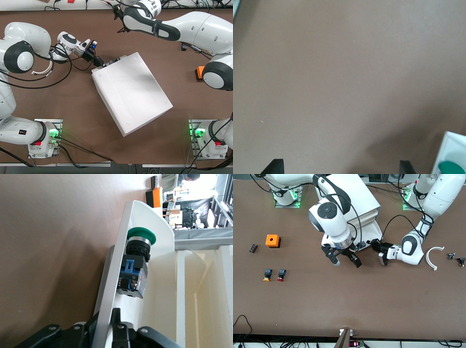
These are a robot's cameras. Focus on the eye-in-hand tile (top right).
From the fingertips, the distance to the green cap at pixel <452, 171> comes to 0.221 metres.
